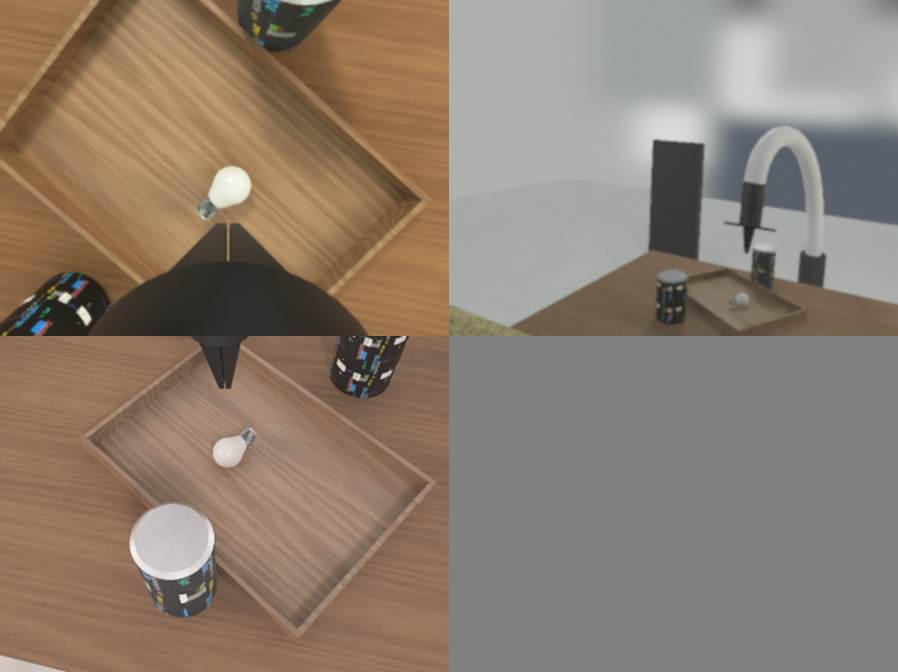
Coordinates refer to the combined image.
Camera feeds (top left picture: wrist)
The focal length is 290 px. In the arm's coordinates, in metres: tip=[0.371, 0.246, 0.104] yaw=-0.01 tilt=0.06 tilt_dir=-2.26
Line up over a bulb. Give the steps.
Bulb: pixel (225, 191)
Spot straight below the gripper: (233, 179)
Error right in the picture ≈ -0.006 m
Error up in the picture ≈ -0.009 m
Picture right, in the arm's axes = (cos(yaw), sin(yaw)) = (cos(-0.01), sin(-0.01)) = (1.000, -0.010)
Picture up, in the arm's axes = (-sin(yaw), cos(yaw)) = (0.010, 1.000)
Move = error right × picture right + error up × picture up = -0.006 × (1.000, -0.010) + (-0.009) × (0.010, 1.000) = (-0.006, -0.009) m
New position = tip + move = (0.371, 0.246) + (-0.006, -0.009) = (0.365, 0.237) m
Distance to move = √((-0.006)² + (-0.009)²) = 0.011 m
Lined up already (within 0.02 m)? 0.011 < 0.02, so yes
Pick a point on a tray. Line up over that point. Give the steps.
Tray: pixel (188, 118)
Spot straight below the gripper: (233, 179)
Error right in the picture ≈ -0.040 m
Error up in the picture ≈ 0.049 m
Picture right, in the arm's axes = (cos(yaw), sin(yaw)) = (cos(-0.01), sin(-0.01)) = (1.000, -0.010)
Picture up, in the arm's axes = (-sin(yaw), cos(yaw)) = (0.010, 1.000)
Move = error right × picture right + error up × picture up = -0.040 × (1.000, -0.010) + 0.049 × (0.010, 1.000) = (-0.040, 0.049) m
New position = tip + move = (0.371, 0.246) + (-0.040, 0.049) = (0.331, 0.295) m
Distance to move = √((-0.040)² + 0.049²) = 0.063 m
Lined up already (within 0.02 m)? 0.063 ≥ 0.02, so no
